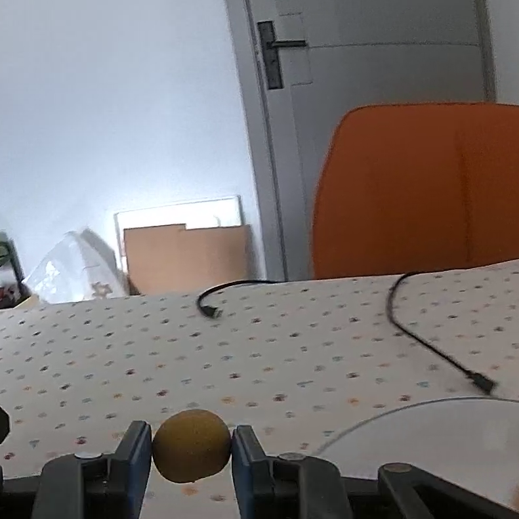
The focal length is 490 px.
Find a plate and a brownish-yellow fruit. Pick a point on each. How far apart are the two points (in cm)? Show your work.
Plate: pixel (481, 445), depth ≈ 22.3 cm
Brownish-yellow fruit: pixel (193, 441), depth ≈ 13.3 cm
Offset across the image ≈ 15.6 cm
Depth offset = 22.3 - 13.3 = 9.0 cm
Distance = sqrt(offset across the image^2 + depth offset^2) = sqrt(15.6^2 + 9.0^2) = 18.0 cm
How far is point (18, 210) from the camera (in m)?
1.838
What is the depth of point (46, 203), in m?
1.807
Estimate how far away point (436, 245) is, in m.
0.622
